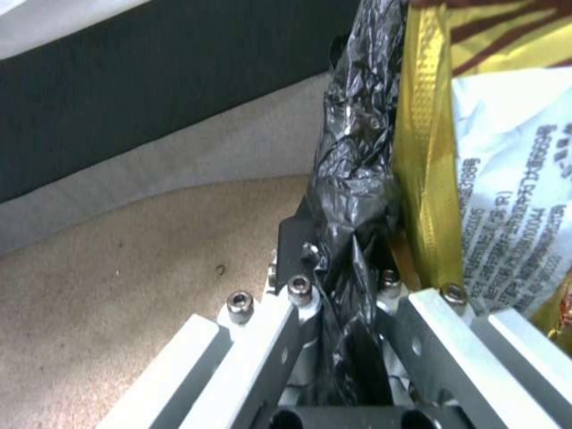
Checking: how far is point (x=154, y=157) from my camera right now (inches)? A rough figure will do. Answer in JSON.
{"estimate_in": 20}
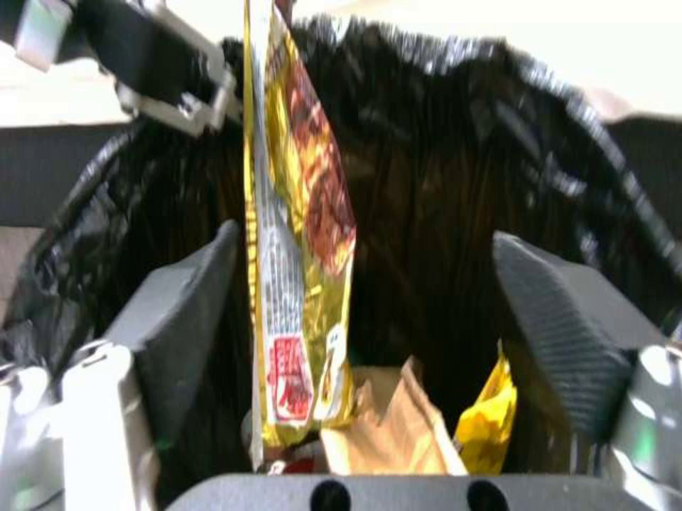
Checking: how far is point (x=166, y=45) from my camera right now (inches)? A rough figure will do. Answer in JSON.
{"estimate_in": 6}
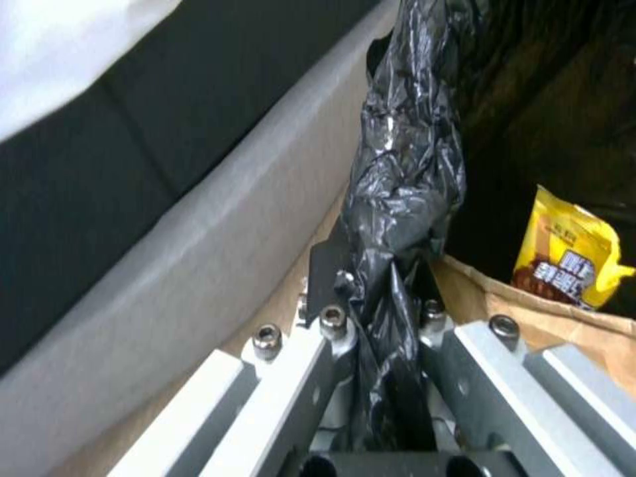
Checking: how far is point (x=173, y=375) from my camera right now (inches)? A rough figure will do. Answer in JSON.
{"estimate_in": 17}
